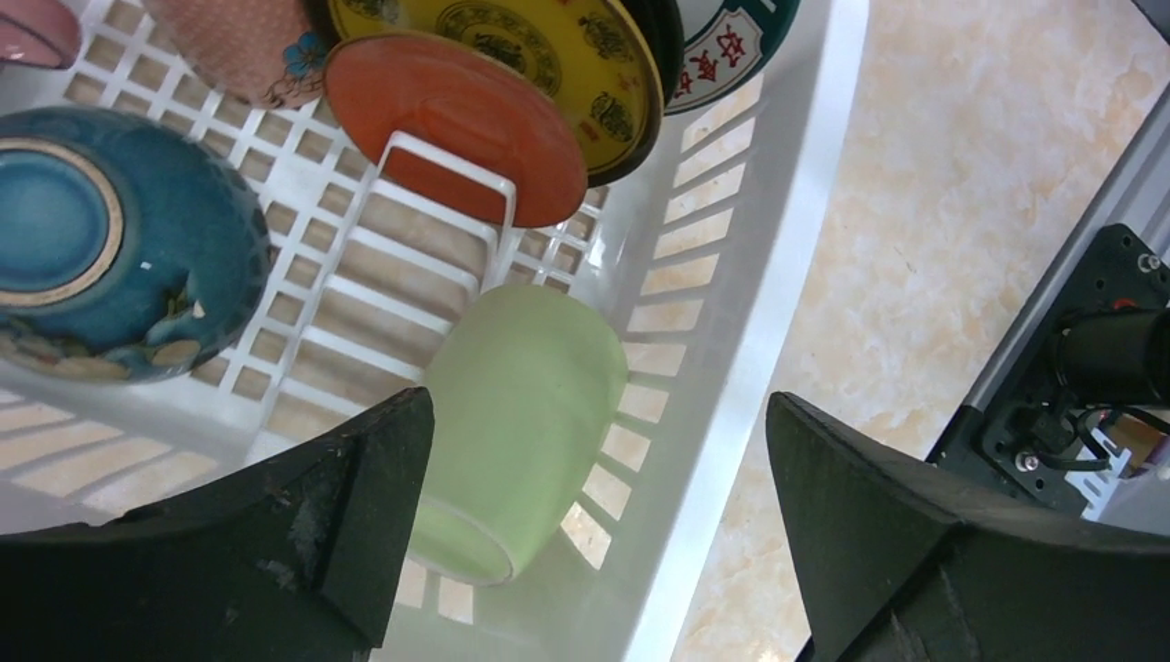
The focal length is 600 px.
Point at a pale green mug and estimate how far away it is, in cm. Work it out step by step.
Pixel: (526, 378)
Edge pixels: (442, 574), (562, 294)
Apparent size = sqrt((562 - 442)^2 + (574 - 294)^2) = 305 px
True size ≈ 11.8 cm
Distance = focal length * true size / apparent size = 600 * 11.8 / 305 = 23.2 cm
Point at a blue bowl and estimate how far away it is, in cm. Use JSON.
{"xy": [131, 228], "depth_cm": 22.0}
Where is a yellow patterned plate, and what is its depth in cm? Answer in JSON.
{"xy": [570, 42], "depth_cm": 22.8}
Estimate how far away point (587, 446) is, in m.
0.229
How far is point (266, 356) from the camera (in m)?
0.289
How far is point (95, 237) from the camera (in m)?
0.215
